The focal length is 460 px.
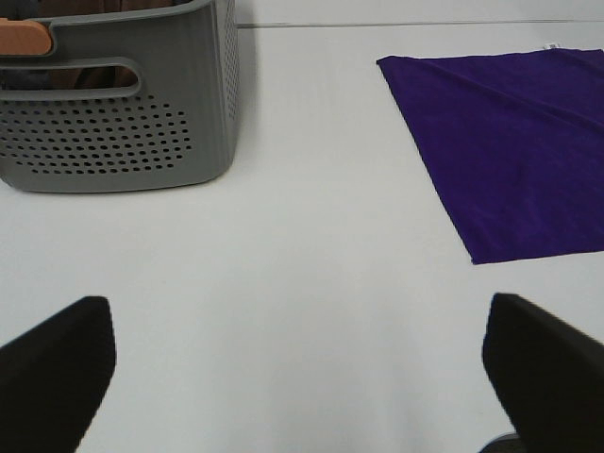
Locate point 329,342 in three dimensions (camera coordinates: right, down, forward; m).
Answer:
(0.023, 0.106, 0.362)

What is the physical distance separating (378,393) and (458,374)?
6.2cm

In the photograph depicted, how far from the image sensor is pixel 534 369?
0.100 meters

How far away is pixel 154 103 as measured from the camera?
374 millimetres

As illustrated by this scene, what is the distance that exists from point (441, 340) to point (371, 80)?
1.119 feet

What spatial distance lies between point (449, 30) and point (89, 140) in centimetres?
50.9

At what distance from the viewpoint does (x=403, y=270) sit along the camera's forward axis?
0.405 m

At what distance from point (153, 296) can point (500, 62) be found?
1.676 feet

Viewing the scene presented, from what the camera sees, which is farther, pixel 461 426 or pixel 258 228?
pixel 258 228

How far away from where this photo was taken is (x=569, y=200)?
460 mm

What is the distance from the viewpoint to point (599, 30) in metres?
0.665

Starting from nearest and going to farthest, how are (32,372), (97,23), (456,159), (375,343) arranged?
(32,372)
(97,23)
(375,343)
(456,159)

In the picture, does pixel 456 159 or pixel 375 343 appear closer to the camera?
pixel 375 343

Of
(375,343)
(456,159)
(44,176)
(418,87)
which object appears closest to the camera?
(375,343)

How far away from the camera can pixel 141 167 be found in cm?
42.8

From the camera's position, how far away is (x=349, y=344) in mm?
361

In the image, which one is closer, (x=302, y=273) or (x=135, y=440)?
(x=135, y=440)

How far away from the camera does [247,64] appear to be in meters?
0.601

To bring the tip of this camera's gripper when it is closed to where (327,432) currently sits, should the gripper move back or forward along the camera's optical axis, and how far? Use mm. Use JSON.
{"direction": "forward", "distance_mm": 199}

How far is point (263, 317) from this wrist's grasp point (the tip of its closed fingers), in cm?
26.2

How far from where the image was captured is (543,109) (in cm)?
54.5

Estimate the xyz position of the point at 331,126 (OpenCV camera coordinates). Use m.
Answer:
(0.035, -0.089, 0.526)

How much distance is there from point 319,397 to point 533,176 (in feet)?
1.032

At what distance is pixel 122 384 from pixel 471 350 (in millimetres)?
261

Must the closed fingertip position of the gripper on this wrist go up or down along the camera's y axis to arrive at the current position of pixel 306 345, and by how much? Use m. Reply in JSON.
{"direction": "down", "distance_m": 0.076}

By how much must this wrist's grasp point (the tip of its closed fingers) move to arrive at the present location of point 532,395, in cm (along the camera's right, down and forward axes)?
(5.0, 0.9, -1.9)

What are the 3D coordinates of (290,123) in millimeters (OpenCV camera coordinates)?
(-12, -94, 529)
